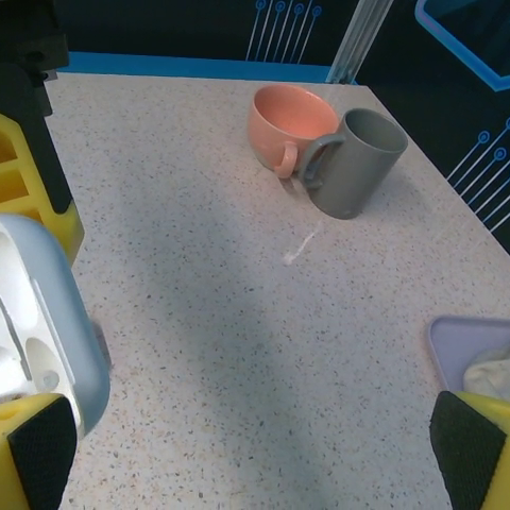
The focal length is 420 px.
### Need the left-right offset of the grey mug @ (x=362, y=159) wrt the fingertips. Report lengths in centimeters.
12.6 right

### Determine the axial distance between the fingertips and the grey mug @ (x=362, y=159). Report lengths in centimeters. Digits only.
39.8

